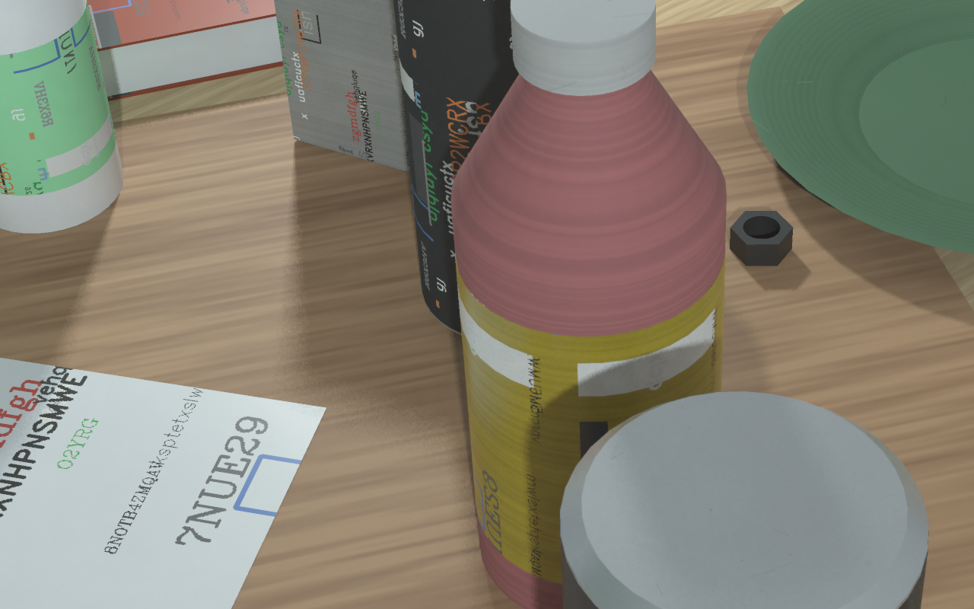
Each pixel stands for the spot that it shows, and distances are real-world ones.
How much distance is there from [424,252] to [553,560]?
0.119 meters

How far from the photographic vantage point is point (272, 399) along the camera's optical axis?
0.570 meters

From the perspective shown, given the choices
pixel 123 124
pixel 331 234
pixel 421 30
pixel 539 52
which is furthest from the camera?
pixel 123 124

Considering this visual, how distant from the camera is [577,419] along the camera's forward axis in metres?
0.455

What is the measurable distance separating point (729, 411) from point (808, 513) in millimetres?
29

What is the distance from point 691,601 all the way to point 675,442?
0.126ft

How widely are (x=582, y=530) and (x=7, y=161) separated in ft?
1.025

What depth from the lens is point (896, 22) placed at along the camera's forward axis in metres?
0.680

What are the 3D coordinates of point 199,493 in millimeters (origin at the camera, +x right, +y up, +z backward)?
(-77, -51, -544)

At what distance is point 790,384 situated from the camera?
0.563m

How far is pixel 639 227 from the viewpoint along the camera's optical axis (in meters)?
0.427

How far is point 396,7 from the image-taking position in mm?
525

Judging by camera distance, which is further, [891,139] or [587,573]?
[891,139]

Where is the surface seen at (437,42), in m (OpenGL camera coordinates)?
(-0.013, 0.066, -0.515)

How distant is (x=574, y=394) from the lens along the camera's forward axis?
1.477 feet

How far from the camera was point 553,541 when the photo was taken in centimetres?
48.4

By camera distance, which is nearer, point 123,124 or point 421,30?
point 421,30
